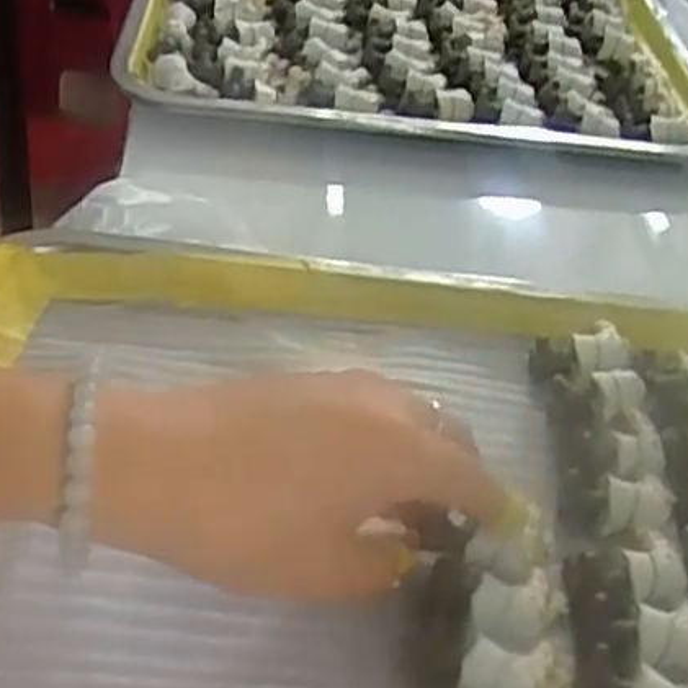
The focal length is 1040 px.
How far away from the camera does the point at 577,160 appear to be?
0.563m

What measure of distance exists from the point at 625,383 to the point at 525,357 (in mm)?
43

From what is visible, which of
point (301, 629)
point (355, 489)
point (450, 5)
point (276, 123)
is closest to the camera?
point (355, 489)

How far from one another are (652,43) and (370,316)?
33.4 cm

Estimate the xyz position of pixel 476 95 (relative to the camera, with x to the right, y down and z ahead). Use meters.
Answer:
(0.074, -0.139, 0.577)

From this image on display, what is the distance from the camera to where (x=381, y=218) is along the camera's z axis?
0.571 metres

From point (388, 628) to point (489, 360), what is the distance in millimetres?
141

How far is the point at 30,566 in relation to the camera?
0.338m

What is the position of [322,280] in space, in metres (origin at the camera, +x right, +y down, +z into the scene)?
(-0.009, -0.028, 0.449)

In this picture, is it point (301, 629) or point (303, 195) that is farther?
point (303, 195)

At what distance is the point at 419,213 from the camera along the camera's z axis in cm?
56.8

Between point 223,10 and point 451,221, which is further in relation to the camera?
point 223,10

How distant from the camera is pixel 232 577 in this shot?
1.015 ft

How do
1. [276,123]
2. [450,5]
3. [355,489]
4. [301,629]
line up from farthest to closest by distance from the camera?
[450,5] > [276,123] > [301,629] > [355,489]

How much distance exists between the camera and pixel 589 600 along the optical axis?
12.92 inches

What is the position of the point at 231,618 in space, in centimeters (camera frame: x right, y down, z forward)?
(-3.6, 8.7, 33.7)

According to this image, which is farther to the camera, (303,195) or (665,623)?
(303,195)

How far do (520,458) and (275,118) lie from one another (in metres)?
0.238

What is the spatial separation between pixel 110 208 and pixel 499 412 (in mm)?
194

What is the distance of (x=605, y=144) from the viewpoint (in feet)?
1.838

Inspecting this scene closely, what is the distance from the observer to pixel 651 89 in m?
0.613

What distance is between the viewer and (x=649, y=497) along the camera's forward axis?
37.3 centimetres

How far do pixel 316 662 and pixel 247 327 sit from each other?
162 millimetres
